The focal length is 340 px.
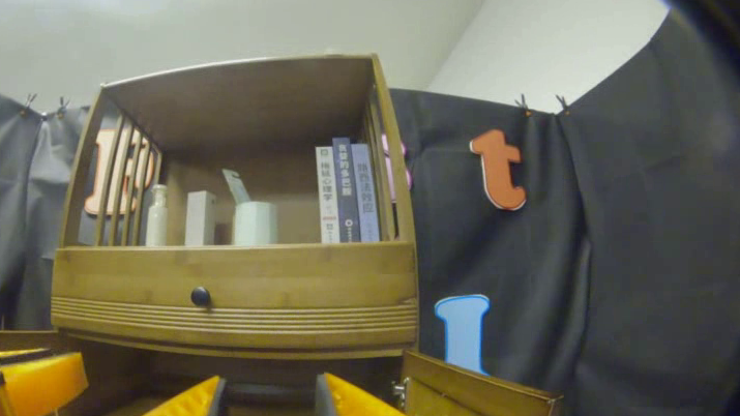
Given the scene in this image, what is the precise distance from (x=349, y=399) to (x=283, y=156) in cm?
82.7

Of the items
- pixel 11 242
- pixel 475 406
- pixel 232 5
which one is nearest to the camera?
pixel 475 406

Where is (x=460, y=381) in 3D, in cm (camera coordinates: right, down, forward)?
(10.2, 18.3, 28.1)

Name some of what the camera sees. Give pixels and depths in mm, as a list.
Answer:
- wooden shoe cabinet (234, 285): 393 mm

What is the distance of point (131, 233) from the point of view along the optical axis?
2.187 feet

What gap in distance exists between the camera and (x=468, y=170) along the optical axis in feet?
3.386

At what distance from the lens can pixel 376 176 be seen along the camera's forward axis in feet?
2.371

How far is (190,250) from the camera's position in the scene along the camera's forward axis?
0.399m

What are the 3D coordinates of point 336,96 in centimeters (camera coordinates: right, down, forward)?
(-6.0, -28.4, 71.5)

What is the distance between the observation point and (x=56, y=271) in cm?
34.2

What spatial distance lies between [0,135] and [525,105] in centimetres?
189.5

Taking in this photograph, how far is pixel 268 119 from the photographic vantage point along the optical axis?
0.774 meters

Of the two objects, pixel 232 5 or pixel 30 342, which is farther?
pixel 232 5

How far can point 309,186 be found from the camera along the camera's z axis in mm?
841

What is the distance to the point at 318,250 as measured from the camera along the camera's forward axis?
433mm

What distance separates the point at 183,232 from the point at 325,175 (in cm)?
38.8

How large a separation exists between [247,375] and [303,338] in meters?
0.444

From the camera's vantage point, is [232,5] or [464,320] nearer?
[464,320]
